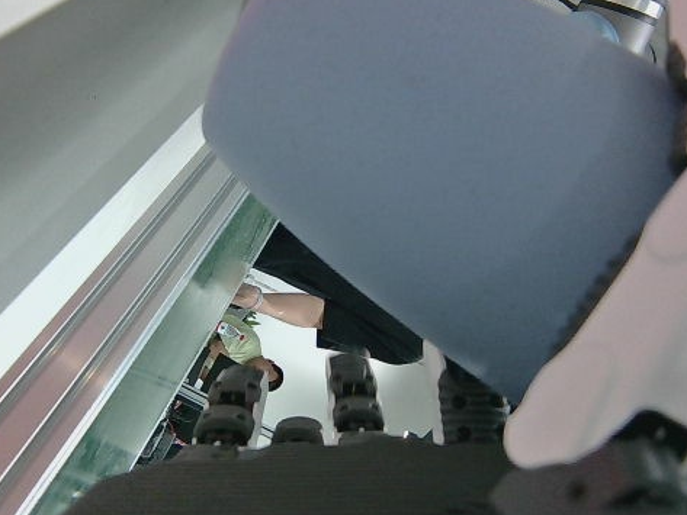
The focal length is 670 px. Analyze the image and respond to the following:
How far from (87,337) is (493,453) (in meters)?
0.249

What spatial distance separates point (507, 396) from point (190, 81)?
2.788 ft

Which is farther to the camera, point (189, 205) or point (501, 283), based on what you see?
point (189, 205)

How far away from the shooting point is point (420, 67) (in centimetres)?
10.7

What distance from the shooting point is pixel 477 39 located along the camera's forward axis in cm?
10.7

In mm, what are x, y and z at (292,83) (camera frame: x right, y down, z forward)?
(-9, -29, 113)

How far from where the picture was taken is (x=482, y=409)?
154 millimetres

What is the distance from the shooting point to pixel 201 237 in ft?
1.223

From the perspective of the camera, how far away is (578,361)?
0.265 ft

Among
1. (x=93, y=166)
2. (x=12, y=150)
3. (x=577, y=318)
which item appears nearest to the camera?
(x=577, y=318)

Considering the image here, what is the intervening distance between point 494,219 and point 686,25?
0.039 m

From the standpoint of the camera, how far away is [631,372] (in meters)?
0.076

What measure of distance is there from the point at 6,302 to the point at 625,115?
2.166 ft

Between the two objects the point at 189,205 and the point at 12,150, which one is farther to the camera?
the point at 12,150

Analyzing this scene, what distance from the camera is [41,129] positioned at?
0.555 m

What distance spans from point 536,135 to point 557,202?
0.034ft

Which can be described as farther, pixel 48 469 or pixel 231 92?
pixel 48 469

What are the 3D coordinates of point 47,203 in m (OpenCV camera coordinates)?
(-0.283, -0.052, 0.633)

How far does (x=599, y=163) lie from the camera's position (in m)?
0.100

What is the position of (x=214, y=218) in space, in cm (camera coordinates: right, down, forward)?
(-7.5, -2.3, 38.7)

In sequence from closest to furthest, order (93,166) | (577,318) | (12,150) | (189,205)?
1. (577,318)
2. (189,205)
3. (12,150)
4. (93,166)

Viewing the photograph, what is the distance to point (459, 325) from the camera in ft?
0.373

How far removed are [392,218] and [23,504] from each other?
0.705 ft
